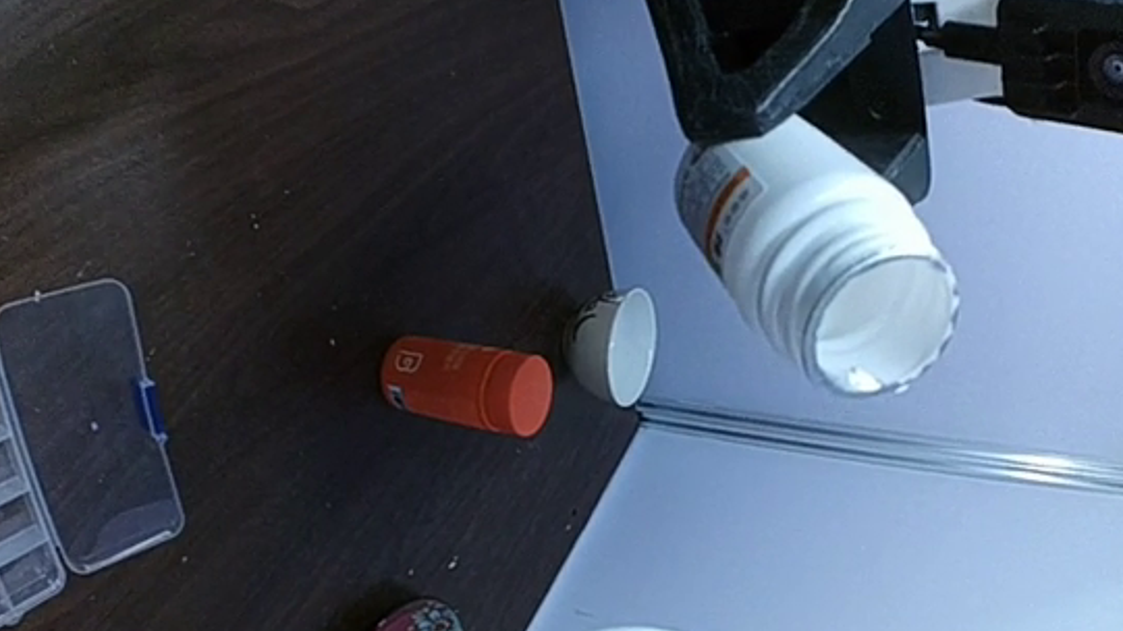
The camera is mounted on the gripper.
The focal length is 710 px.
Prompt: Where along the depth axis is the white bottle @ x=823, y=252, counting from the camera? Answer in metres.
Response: 0.093 m

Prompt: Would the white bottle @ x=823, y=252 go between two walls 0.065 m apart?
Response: Yep

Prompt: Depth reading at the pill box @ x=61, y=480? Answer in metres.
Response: 0.248 m

